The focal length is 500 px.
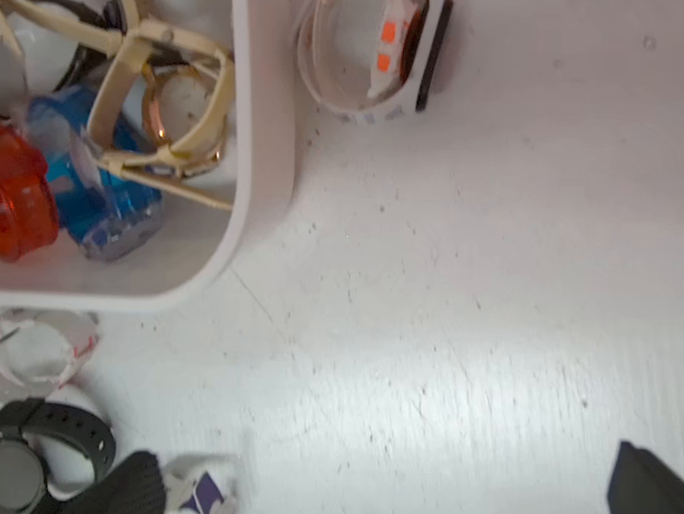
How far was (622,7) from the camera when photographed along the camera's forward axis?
179mm

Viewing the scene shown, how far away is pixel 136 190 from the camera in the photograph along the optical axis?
9.25 inches

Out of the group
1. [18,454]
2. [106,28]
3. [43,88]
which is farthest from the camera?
[18,454]

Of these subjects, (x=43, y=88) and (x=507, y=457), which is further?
(x=43, y=88)

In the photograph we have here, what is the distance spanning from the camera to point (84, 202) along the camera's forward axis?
245 mm

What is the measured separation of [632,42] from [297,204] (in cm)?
15.9

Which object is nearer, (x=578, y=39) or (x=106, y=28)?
(x=578, y=39)

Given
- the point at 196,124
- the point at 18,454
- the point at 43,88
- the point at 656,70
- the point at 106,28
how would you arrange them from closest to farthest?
the point at 656,70 < the point at 196,124 < the point at 106,28 < the point at 43,88 < the point at 18,454

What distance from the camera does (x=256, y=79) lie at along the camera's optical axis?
0.590 feet

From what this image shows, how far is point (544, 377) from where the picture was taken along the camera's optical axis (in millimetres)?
213

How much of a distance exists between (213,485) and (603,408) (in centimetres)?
18.5

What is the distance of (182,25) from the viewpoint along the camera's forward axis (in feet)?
0.808

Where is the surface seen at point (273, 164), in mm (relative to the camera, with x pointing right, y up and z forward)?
(-26, 35, 201)

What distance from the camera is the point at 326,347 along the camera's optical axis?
0.247 m

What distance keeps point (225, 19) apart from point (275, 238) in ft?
0.330

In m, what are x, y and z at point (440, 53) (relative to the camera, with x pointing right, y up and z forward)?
(0.043, 0.082, 0.206)

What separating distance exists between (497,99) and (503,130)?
0.012 meters

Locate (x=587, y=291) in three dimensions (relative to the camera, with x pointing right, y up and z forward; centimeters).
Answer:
(10.2, -1.3, 20.1)

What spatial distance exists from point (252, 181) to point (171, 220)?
10.3 cm

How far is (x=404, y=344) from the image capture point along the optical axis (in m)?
0.233

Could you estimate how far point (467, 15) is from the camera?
0.200 m
